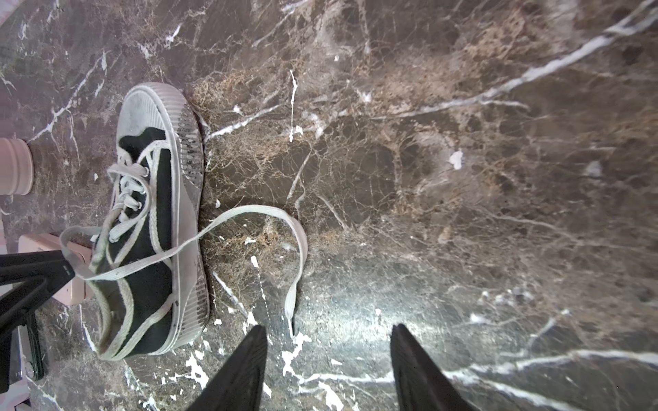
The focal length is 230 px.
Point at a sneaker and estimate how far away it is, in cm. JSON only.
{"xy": [145, 276], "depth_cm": 19.1}
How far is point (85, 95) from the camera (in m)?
0.319
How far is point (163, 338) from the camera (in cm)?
21.2
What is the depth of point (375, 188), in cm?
17.5
